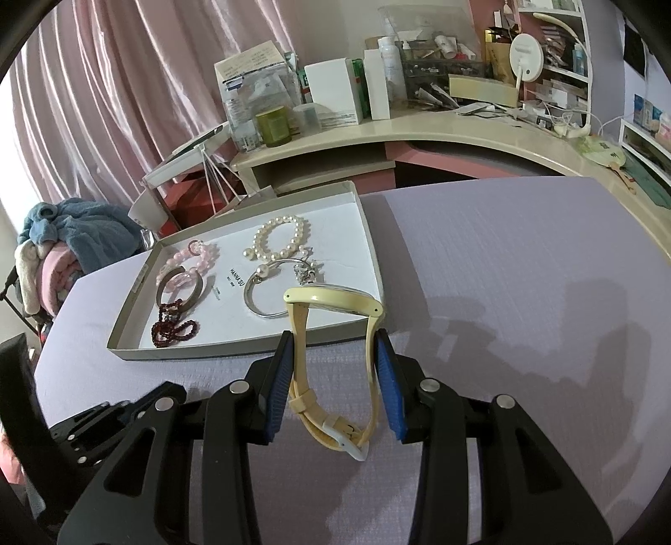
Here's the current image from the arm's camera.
Q: Measured from the camera, is the cream wristwatch at [331, 297] farther than the spot at pixel [434, 97]?
A: no
Q: Say how far the curved desk at [419, 125] is from the spot at pixel [326, 370]. Measure in cm. A rough figure will do.
A: 58cm
Q: camera distance: the spot at pixel [202, 107] less than the curved desk at [419, 125]?
A: no
Q: Guess how far the spot at pixel [326, 370] is from the lens. Measure in cm. A rough figure will do.
A: 17cm
Q: What distance separates the spot at pixel [435, 240] from the camera? Measure in cm. A rough figure will do.
A: 23cm
Q: the depth at the spot at pixel [392, 373]? Measure in cm. A rough figure will do.
A: 9cm
Q: Along the viewing direction, how far away is the spot at pixel [508, 138]? Measure in cm. A rough figure will do.
A: 41cm
Q: Checking: how far is the spot at pixel [387, 317] from my camera right now? Measure in cm. A rough figure will do.
A: 19cm
